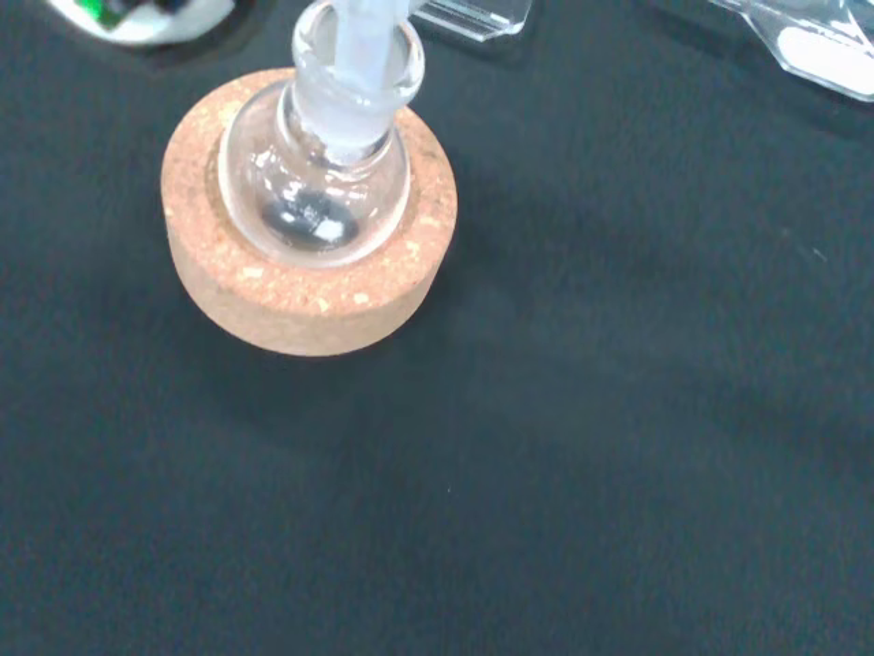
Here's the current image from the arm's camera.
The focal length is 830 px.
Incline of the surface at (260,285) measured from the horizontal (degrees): 4
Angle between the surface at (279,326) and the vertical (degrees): 0
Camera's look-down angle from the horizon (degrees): 63
